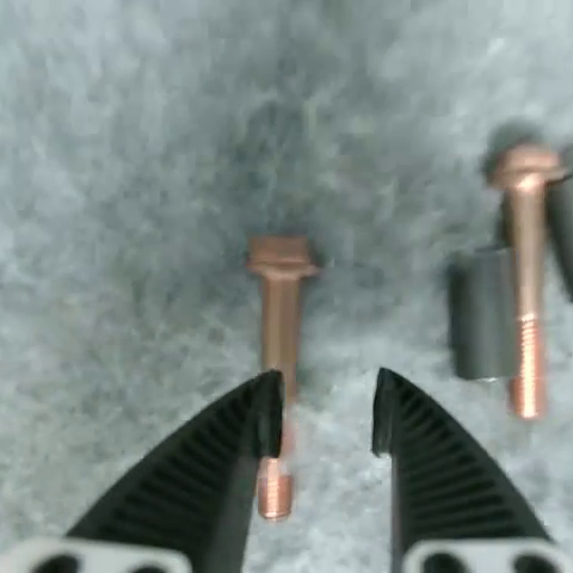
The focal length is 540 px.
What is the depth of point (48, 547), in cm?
6.9
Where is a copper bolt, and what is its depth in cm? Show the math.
Position in the image: (279, 259)
Edge pixels: (281, 237), (292, 497)
Span in the image = sqrt((292 - 281)^2 + (497 - 237)^2) = 260 px
Real span: about 6.9 cm
Distance from the camera = focal length * real span / span in the image = 540 * 6.9 / 260 = 14.3 cm
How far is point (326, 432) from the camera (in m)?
0.144
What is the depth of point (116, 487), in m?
0.086
